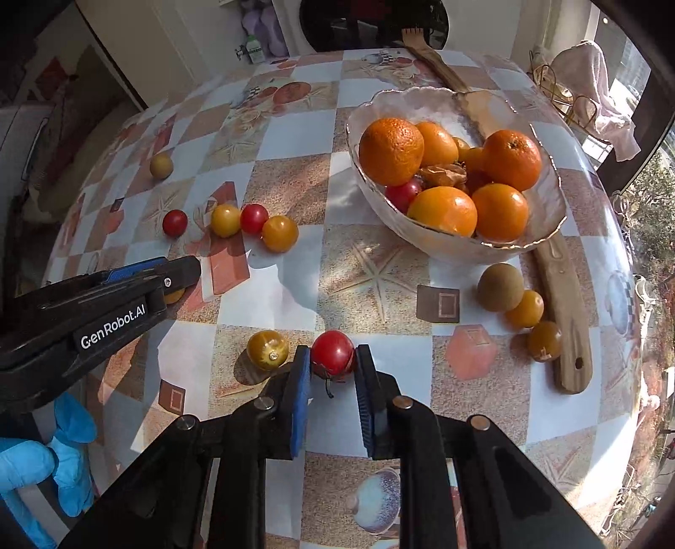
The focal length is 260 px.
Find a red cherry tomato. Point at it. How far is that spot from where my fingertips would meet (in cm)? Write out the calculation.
Where the fingertips would meet: pixel (333, 359), depth ~ 12.9 cm
Red cherry tomato: pixel (332, 351), depth ~ 11.4 cm
Ahead = object depth - fingertip depth = 11.4 - 12.9 = -1.5 cm
Right of the fingertips ~ 0.0 cm
Down from the fingertips ~ -0.8 cm
Distance = sqrt(ahead**2 + right**2 + down**2) = sqrt((-1.5)**2 + 0.0**2 + (-0.8)**2) = 1.7 cm
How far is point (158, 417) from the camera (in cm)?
13.5
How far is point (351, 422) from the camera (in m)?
0.12
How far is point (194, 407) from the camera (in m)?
0.13
